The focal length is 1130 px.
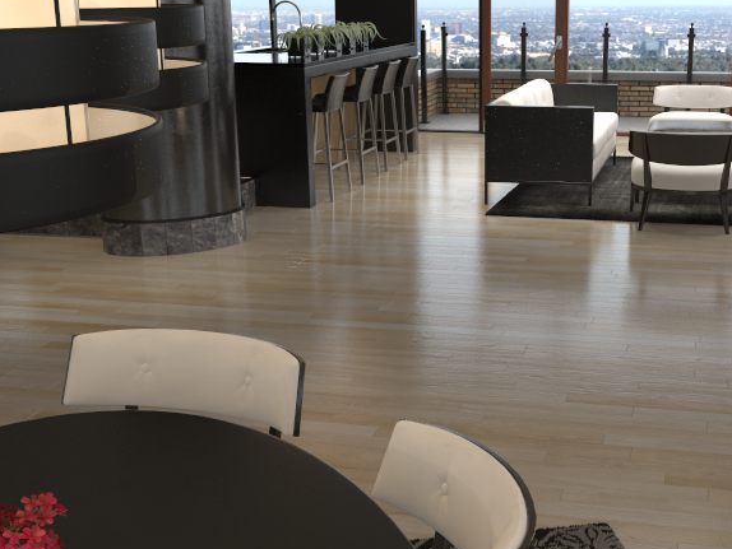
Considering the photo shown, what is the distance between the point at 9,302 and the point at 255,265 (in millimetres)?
1404

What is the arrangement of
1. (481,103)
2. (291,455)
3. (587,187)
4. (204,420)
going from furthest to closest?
(481,103)
(587,187)
(204,420)
(291,455)

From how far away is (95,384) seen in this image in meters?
2.77

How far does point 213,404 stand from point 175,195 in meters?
4.47

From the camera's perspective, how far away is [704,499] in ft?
11.6

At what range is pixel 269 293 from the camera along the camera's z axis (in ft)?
20.3

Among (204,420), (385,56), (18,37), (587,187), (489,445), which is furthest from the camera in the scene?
(385,56)

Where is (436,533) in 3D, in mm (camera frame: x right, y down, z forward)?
(136, 497, 2146)

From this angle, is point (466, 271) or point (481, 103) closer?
point (466, 271)

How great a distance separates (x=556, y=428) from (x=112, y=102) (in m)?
2.76

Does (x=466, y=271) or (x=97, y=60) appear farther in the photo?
(x=466, y=271)

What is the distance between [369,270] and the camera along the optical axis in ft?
21.7

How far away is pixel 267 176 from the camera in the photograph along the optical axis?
855 centimetres

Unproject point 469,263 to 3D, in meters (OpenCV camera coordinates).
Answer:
(0.62, -0.07, 6.73)

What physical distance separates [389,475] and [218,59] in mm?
5278

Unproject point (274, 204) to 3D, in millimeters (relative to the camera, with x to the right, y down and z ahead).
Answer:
(-680, -527, 8598)

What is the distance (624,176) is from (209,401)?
735 centimetres

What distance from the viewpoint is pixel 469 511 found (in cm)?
195

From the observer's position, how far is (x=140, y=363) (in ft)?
9.13

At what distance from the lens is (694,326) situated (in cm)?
536

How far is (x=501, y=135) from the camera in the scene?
8345 millimetres

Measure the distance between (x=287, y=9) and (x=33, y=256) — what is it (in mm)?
6613
